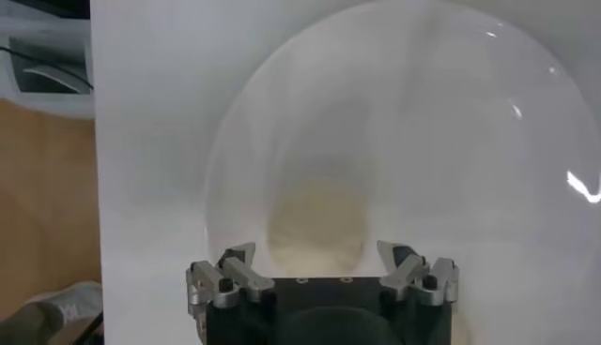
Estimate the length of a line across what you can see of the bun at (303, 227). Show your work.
Actual size ~ 8.3 cm
Endpoints: (267, 227), (367, 227)
Size in the image = 367 - 267 = 100 px
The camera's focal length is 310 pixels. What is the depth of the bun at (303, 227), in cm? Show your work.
Depth = focal length * actual size / size in the image = 310 * 8.3 / 100 = 25.7 cm
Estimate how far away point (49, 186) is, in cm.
92.8
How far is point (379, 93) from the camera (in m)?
0.241
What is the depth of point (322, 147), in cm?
24.6
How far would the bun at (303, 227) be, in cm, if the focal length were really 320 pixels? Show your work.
Depth = focal length * actual size / size in the image = 320 * 8.3 / 100 = 26.6 cm
